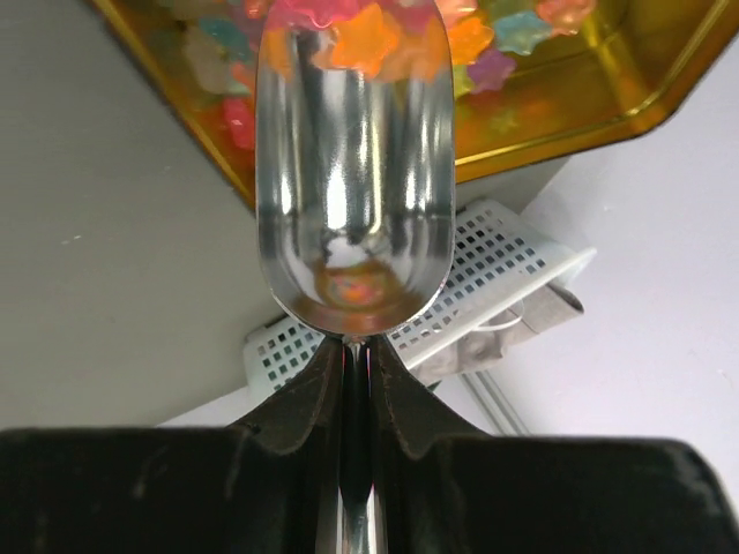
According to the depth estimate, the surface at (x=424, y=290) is 11.6 centimeters from the camera.
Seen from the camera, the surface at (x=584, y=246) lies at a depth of 50.7 centimeters.
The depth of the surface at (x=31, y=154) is 16.0 centimeters.
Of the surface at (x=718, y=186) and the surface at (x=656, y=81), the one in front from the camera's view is the surface at (x=656, y=81).
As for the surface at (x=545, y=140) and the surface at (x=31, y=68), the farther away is the surface at (x=545, y=140).
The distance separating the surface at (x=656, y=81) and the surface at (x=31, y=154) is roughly 23.9 centimeters.
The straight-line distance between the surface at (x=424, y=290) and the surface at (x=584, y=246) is 45.5 centimeters.
